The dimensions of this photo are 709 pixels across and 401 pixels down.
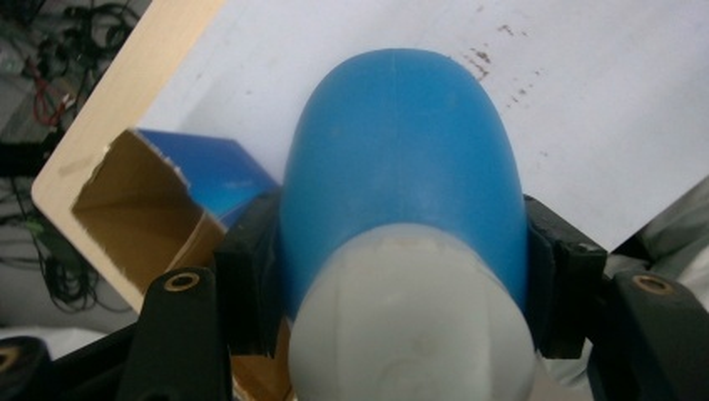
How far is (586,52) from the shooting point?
357 millimetres

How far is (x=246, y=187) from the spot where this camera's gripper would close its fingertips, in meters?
0.279

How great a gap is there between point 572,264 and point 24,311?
77.86 inches

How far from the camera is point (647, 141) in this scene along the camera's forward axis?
358 mm

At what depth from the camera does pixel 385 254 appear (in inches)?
2.47

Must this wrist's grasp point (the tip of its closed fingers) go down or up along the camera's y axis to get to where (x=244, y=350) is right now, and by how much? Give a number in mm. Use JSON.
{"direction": "down", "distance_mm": 25}

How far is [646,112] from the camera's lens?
0.354 metres

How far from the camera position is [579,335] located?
7.9 centimetres

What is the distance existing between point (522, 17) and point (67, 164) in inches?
24.43

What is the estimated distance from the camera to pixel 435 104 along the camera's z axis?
0.086m

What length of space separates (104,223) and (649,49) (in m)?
0.537

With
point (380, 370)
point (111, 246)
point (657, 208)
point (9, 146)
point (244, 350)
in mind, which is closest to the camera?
point (380, 370)

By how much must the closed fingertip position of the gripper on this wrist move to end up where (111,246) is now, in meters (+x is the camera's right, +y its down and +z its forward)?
(-0.221, 0.032, 0.199)

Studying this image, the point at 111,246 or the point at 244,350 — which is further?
the point at 111,246

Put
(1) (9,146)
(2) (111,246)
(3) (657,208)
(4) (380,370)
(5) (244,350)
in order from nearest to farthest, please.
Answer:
(4) (380,370) < (5) (244,350) < (2) (111,246) < (3) (657,208) < (1) (9,146)

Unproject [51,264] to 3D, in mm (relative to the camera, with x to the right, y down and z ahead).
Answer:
(-1155, 243, 1368)

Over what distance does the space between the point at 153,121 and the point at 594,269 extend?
20.16 inches

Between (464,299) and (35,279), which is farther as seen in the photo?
(35,279)

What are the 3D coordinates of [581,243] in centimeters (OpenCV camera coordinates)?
(4.8, 0.9, 7.6)

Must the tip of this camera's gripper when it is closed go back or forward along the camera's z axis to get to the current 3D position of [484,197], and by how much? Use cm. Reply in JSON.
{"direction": "back", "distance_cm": 3.4}

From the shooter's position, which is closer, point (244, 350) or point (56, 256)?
point (244, 350)

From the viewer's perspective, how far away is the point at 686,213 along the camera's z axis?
0.470m

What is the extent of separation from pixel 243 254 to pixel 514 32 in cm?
39.3

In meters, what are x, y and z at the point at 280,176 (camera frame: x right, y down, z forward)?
(-0.091, -0.030, 0.440)

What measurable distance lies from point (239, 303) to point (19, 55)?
65.62 inches

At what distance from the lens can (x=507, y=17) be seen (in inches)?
14.44

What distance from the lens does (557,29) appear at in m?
0.359
